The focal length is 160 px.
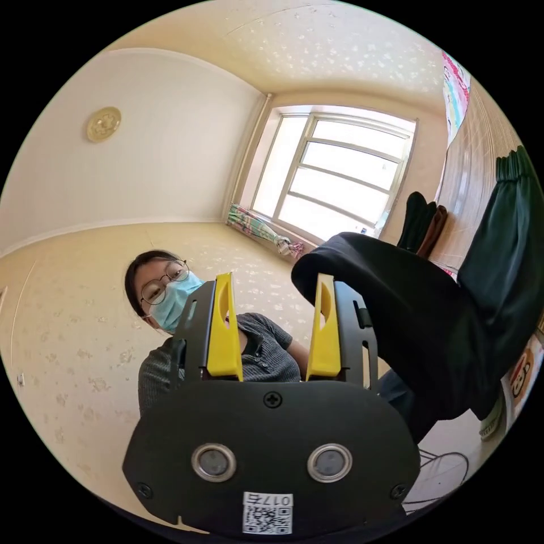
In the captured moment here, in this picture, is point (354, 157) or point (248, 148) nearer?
point (354, 157)

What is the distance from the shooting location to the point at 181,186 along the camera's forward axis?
1.618 metres

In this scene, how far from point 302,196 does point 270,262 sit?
2.896 ft

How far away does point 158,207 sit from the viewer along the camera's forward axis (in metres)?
1.566

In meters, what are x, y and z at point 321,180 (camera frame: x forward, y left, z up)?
(1.530, -0.543, 1.083)

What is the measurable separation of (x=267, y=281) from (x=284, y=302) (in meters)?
0.253

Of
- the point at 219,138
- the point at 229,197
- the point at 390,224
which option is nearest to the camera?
the point at 390,224

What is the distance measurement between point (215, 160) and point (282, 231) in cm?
133.9

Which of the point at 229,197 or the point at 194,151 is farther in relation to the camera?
the point at 229,197

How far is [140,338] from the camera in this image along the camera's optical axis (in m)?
0.517

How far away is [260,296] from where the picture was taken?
3.688ft

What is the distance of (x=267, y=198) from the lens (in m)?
2.087

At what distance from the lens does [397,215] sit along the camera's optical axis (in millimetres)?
1014

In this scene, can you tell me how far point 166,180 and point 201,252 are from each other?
1.127 m

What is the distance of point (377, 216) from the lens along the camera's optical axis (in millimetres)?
1249

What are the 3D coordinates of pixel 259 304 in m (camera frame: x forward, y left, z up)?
(1.046, 0.086, -0.176)

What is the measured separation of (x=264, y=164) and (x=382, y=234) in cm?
183.7

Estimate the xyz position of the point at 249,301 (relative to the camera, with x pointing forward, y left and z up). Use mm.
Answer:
(1035, 156, -156)

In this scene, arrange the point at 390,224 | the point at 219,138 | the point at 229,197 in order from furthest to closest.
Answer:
the point at 229,197 > the point at 219,138 > the point at 390,224

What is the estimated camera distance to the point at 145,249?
3.627ft

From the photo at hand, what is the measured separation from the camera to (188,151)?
140.7 centimetres

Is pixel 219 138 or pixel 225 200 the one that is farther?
pixel 225 200

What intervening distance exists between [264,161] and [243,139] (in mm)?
458
